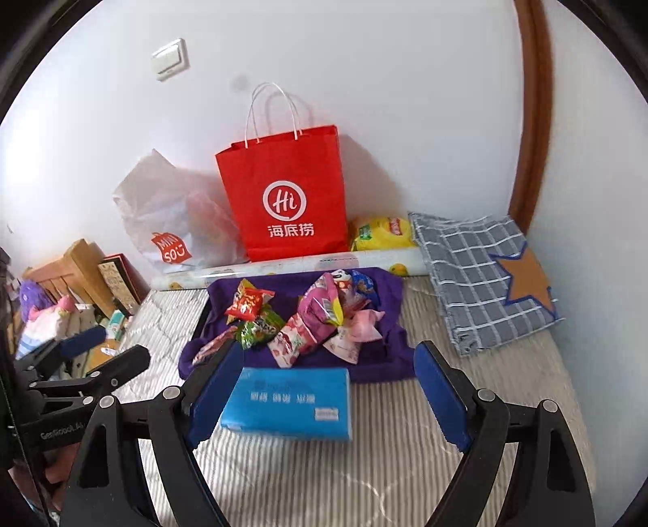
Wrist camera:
Prompt: I want to know how far the cloth at (389, 292) is from the camera.
Response: Estimated at 16.6 inches.

Prompt: What's the depth to point (258, 470)?
Response: Roughly 9.3 inches from the viewpoint.

Prompt: is point (508, 136) behind point (411, 389) depth-wise
Answer yes or no.
Response: yes

Prompt: Does the camera see point (472, 251) at a greater distance than point (346, 81)? Answer yes or no.
Response: yes

Prompt: For this image, determine the depth of point (180, 98).
Response: Its depth is about 14.6 inches.

Prompt: For this image, determine the depth of point (288, 174).
Response: 16.2 inches from the camera.

